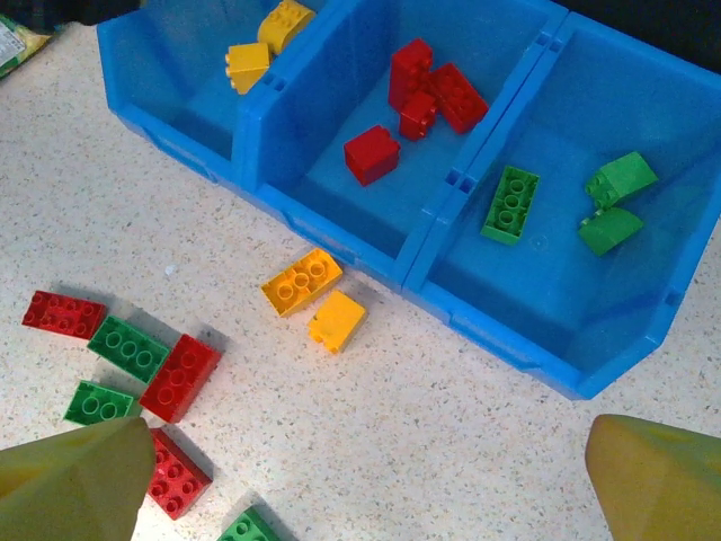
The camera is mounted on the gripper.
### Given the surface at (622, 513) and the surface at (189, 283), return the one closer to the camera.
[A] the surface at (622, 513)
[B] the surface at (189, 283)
[A] the surface at (622, 513)

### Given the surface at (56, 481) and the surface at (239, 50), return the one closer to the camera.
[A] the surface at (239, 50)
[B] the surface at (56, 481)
[B] the surface at (56, 481)

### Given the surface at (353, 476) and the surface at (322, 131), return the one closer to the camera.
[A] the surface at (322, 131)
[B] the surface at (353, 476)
[B] the surface at (353, 476)

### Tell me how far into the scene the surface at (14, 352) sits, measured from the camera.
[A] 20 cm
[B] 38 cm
[B] 38 cm

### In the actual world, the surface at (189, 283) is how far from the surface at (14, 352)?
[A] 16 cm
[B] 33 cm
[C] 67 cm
[A] 16 cm

